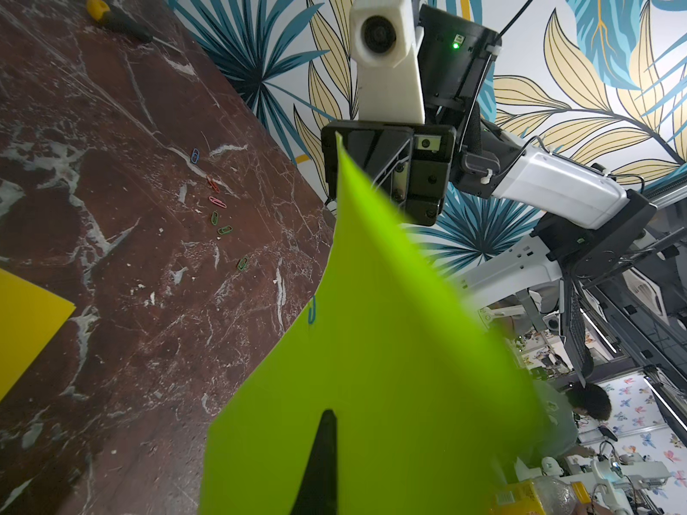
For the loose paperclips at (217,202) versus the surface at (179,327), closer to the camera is the surface at (179,327).
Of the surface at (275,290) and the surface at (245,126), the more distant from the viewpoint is the surface at (245,126).
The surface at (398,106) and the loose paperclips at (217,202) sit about 298 millimeters from each other.
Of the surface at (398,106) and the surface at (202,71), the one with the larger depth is the surface at (202,71).
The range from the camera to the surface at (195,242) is 343 millimeters.
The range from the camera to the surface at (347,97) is 647 millimeters.
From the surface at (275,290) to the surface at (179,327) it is 159 millimeters.
